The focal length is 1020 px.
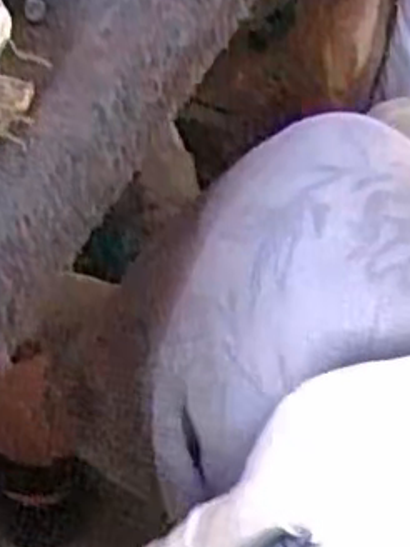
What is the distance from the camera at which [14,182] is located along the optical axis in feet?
0.916

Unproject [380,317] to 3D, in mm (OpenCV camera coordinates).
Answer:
(73, 19, 431)

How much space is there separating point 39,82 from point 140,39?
0.138 feet

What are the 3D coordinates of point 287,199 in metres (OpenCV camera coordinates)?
(0.037, -0.034, 0.470)

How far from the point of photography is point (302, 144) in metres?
0.493

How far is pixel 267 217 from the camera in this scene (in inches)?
18.71

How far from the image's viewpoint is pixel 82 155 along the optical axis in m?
0.300

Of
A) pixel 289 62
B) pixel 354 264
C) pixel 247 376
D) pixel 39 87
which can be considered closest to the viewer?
pixel 39 87

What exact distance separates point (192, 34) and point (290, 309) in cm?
15.2

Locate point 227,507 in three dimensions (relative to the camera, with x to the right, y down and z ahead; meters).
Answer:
(0.008, 0.083, 0.358)

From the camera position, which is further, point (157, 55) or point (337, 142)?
point (337, 142)

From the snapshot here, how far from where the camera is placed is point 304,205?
46.3 centimetres

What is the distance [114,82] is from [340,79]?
0.625 metres

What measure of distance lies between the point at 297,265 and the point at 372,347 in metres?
0.050

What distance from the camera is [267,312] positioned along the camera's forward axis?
474 millimetres

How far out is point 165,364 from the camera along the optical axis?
53.4 cm

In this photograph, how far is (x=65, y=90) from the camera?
0.306m

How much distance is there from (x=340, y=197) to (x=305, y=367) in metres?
0.078

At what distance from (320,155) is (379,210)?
43 millimetres

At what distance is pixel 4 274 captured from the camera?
267 mm

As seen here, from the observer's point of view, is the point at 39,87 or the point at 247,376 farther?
the point at 247,376

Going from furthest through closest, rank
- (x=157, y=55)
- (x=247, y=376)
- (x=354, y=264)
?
(x=247, y=376), (x=354, y=264), (x=157, y=55)
